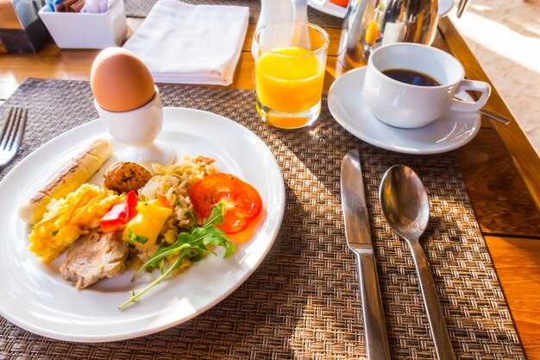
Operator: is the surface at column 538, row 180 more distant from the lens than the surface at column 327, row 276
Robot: yes
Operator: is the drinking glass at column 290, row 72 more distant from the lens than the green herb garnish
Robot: yes
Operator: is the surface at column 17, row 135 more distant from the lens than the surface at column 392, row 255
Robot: yes
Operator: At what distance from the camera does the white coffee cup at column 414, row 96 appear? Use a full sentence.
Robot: In this image, the depth of the white coffee cup at column 414, row 96 is roughly 0.384 meters.
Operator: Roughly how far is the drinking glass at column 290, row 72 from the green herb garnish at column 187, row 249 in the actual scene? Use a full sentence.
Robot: The drinking glass at column 290, row 72 and the green herb garnish at column 187, row 249 are 0.204 meters apart.
